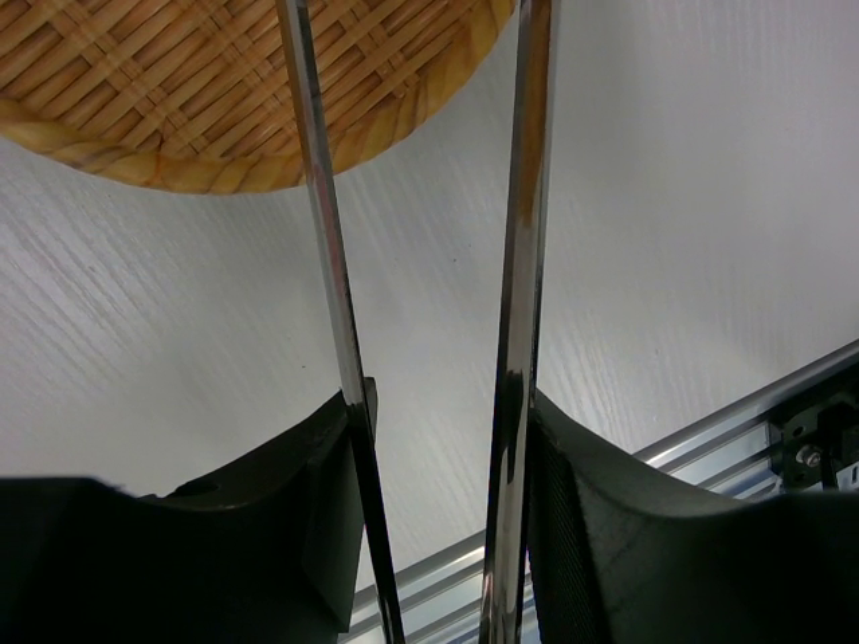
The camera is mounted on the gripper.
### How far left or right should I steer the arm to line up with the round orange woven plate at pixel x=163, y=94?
left 0.073 metres

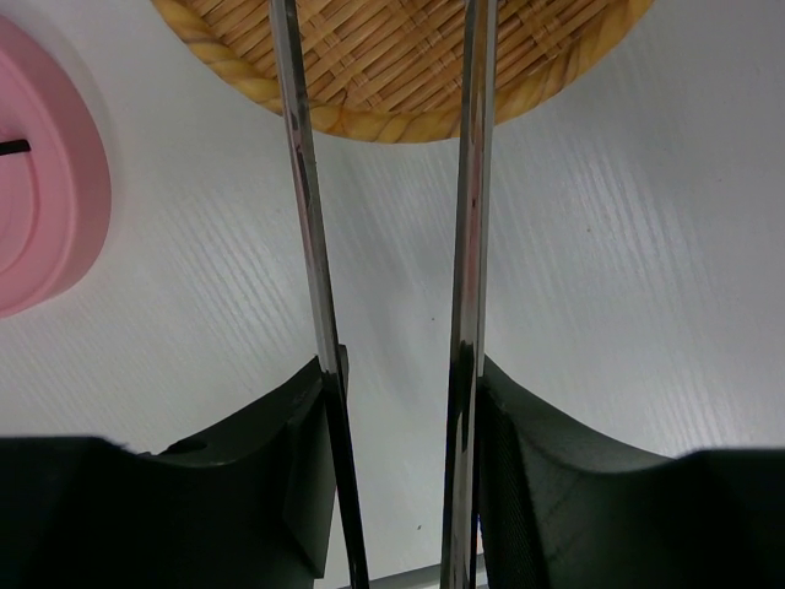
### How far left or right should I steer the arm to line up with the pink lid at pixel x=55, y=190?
left 0.126 metres

